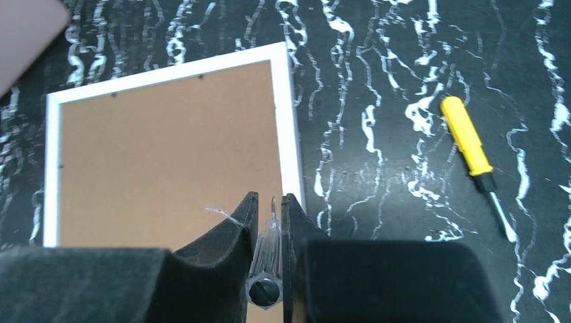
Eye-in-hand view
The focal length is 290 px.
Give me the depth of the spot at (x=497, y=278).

10.8 in.

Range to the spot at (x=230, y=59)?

13.8 in.

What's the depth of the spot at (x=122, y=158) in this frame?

14.4 in.

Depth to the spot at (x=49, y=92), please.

17.1 in.

